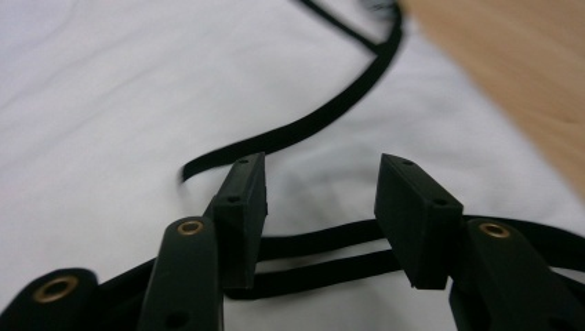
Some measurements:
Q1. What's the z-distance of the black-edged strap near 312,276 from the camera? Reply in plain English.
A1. The black-edged strap near 312,276 lies at roughly 11.5 centimeters from the camera.

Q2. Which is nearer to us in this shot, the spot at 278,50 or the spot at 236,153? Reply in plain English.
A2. Looking at the spot at 278,50 and the spot at 236,153, what sits nearer the lens is the spot at 236,153.

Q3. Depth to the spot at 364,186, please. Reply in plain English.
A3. The distance from the camera to the spot at 364,186 is 13.2 centimeters.

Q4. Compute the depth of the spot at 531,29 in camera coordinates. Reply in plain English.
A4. Seen from the camera, the spot at 531,29 lies at a depth of 18.0 centimeters.

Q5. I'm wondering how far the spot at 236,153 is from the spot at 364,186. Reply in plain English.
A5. The 3D distance between the spot at 364,186 and the spot at 236,153 comes to 5.9 centimeters.

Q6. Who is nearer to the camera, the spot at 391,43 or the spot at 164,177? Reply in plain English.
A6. Looking at the spot at 391,43 and the spot at 164,177, what sits nearer the lens is the spot at 164,177.

